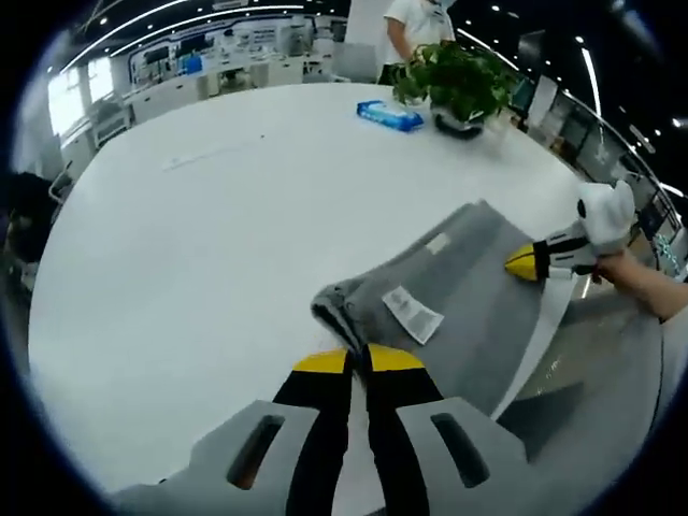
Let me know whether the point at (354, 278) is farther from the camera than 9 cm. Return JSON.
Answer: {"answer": true}
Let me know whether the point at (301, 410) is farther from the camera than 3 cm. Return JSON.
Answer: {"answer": true}
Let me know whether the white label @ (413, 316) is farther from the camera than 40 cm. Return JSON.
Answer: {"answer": false}
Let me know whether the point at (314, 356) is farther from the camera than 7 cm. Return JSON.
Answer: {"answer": true}
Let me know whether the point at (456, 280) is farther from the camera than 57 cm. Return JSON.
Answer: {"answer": false}
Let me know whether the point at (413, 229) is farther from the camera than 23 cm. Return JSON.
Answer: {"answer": true}
